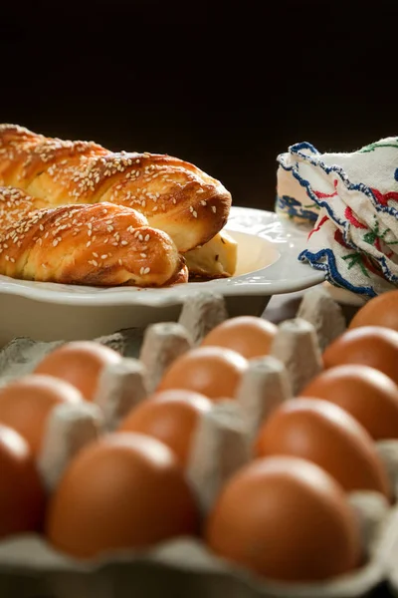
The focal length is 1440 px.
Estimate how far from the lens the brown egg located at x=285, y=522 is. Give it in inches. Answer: about 16.5 inches
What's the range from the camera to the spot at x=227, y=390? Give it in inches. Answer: about 19.6 inches
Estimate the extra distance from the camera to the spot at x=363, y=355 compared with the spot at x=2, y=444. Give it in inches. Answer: about 3.3 inches
